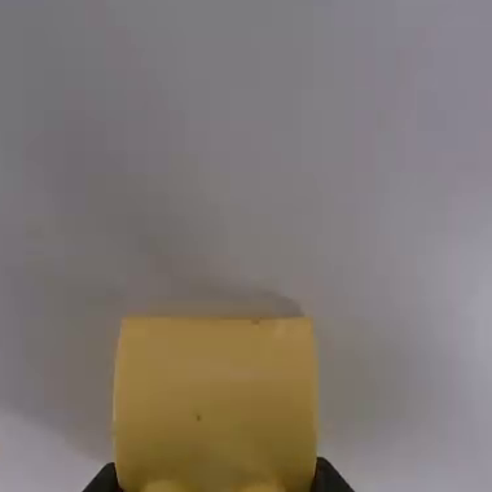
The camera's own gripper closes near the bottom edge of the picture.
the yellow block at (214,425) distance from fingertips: 25 mm
